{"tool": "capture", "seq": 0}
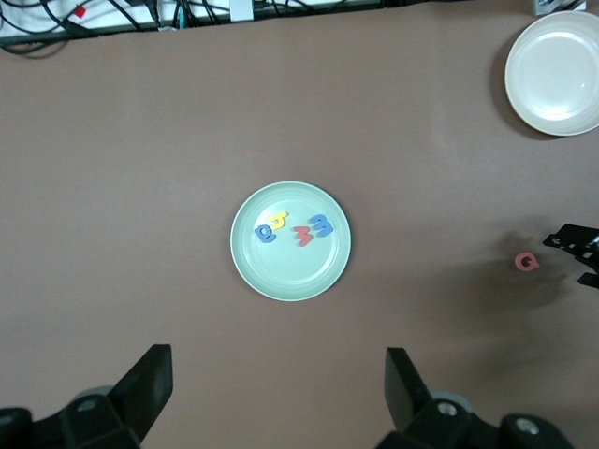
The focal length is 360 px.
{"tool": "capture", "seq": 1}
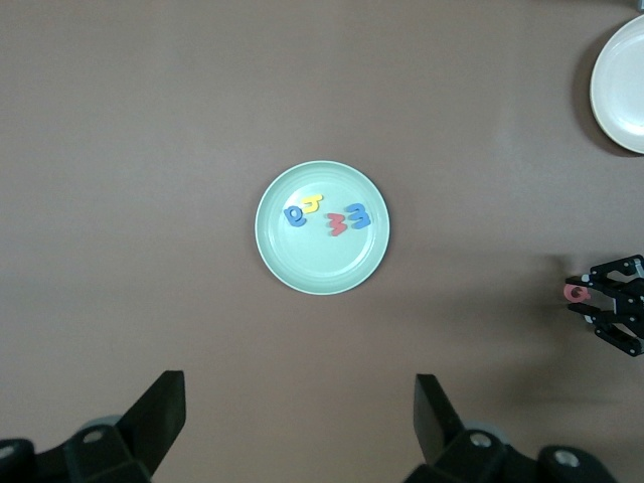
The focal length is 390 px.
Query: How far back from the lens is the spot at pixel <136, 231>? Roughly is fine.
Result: roughly 61 centimeters
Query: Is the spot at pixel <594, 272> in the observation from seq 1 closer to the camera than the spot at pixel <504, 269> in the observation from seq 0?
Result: yes
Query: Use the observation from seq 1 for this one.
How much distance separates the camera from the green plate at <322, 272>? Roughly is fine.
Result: roughly 60 centimeters
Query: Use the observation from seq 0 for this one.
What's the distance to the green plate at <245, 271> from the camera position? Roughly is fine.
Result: roughly 61 centimeters
